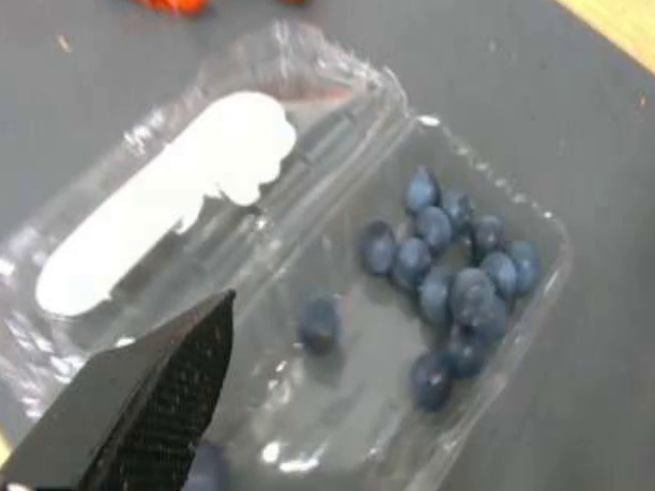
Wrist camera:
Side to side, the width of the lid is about 9.7 cm.
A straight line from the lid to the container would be 11.7 cm long.
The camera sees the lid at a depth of 23.1 cm.
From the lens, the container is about 25.5 cm away.
